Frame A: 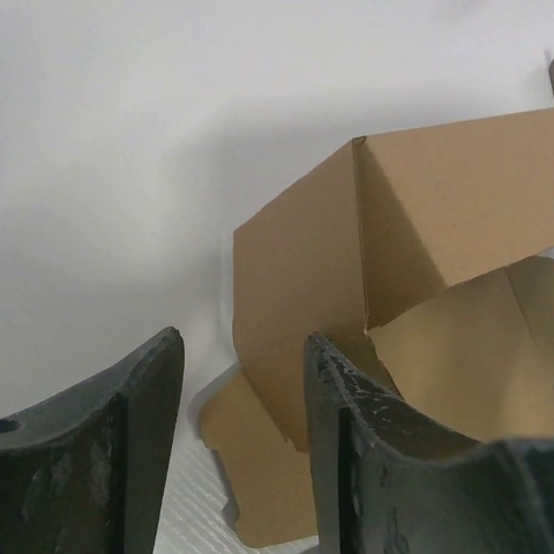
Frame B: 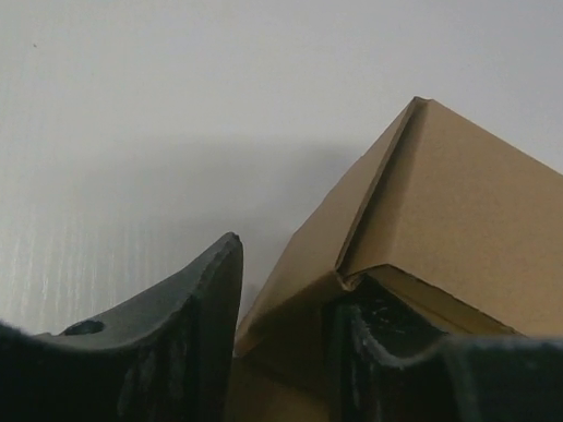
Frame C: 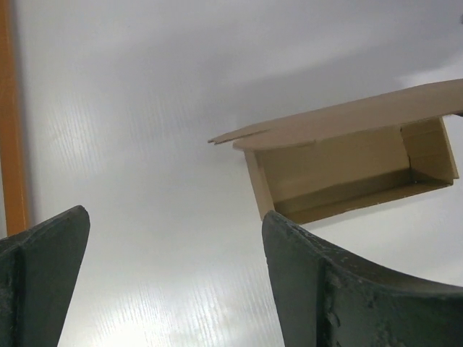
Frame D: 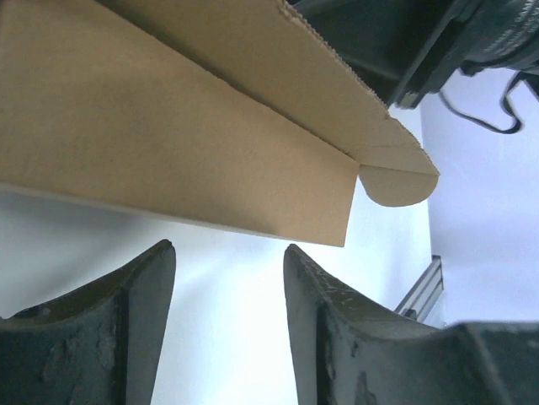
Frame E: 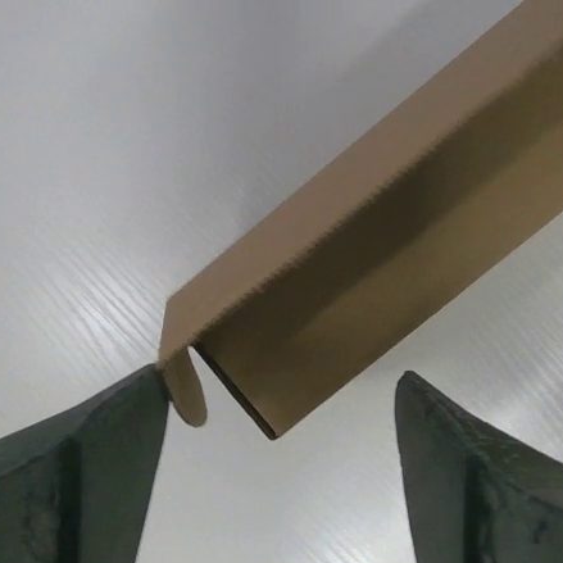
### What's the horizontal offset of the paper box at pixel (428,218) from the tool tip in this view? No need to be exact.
42 mm right.

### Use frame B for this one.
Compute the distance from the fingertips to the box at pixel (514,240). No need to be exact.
70 mm.

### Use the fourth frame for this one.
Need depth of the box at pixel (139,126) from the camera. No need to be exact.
99 mm.

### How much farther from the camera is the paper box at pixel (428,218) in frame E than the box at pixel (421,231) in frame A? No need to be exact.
26 mm.

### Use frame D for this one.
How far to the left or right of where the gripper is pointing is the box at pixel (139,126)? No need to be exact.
22 mm left.

